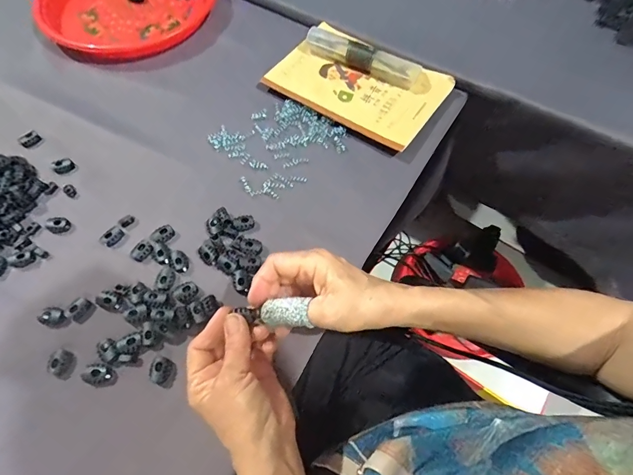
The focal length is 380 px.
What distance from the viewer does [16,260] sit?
0.379 m

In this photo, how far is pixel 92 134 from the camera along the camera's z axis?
459 millimetres

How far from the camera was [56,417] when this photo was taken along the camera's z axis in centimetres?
31.4

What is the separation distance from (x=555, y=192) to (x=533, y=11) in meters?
0.319

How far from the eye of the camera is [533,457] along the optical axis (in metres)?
0.215

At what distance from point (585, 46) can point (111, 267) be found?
2.407 feet

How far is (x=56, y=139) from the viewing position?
45.9 centimetres

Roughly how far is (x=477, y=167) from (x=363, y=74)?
0.255 m

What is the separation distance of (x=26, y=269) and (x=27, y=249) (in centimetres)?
2.1

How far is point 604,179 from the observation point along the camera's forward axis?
20.53 inches

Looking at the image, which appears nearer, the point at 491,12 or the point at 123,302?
the point at 123,302

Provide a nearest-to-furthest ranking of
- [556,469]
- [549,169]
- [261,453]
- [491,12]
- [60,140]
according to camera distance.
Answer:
[556,469], [261,453], [60,140], [549,169], [491,12]

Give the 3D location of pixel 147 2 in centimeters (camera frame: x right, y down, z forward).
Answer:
(-26.0, -36.1, 58.1)

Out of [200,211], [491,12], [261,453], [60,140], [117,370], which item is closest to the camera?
[261,453]

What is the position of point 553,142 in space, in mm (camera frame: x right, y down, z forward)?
(317, -127, 505)

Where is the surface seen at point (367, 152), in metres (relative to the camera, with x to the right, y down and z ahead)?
(0.061, -0.102, 0.449)

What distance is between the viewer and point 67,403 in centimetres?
32.0

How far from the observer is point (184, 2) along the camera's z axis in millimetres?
587

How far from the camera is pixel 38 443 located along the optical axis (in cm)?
30.4

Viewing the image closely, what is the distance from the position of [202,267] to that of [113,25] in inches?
16.68

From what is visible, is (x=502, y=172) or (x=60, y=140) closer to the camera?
(x=60, y=140)

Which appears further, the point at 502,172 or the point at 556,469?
the point at 502,172

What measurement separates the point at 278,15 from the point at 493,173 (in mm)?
414
